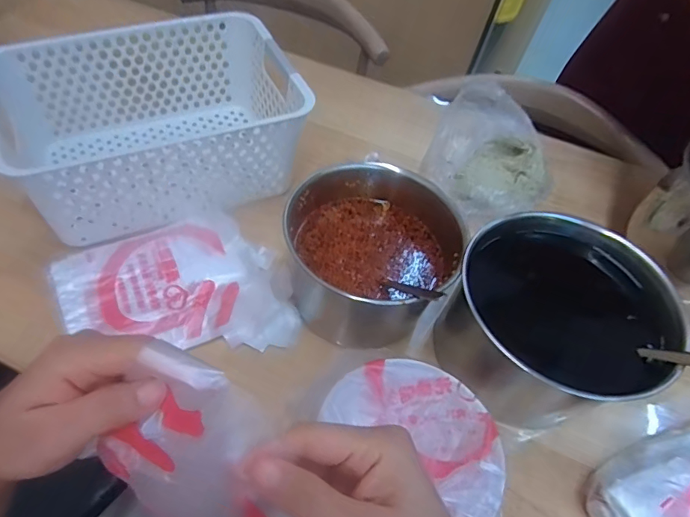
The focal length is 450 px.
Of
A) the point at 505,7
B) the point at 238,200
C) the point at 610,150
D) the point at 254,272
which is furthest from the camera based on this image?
the point at 505,7

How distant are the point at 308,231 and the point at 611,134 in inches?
20.35

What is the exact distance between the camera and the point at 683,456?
380mm

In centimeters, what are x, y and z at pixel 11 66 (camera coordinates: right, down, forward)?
(-35.3, -20.1, 45.9)

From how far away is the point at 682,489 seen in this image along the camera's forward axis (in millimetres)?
355

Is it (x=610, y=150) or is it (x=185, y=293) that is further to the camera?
(x=610, y=150)

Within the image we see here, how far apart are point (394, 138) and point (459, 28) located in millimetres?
770

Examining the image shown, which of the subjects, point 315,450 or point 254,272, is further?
point 254,272

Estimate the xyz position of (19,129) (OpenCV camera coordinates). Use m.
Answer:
(-0.374, -0.146, 0.491)

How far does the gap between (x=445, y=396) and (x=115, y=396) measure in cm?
24.9

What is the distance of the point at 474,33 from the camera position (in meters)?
1.245

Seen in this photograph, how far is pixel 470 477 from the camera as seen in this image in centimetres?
31.1

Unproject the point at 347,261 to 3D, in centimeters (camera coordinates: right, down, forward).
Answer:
(0.0, 0.5, 42.4)

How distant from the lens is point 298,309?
1.455ft

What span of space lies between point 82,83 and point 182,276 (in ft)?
0.879

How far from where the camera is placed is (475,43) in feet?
4.103

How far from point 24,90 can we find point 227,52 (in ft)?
0.779

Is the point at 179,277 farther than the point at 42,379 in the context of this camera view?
Yes

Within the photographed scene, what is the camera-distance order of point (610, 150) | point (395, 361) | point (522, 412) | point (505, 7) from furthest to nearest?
point (505, 7), point (610, 150), point (522, 412), point (395, 361)

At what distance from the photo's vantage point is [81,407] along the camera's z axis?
186 millimetres

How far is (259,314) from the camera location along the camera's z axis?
0.426 meters

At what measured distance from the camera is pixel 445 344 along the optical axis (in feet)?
1.447

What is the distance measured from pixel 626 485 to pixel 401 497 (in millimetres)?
267
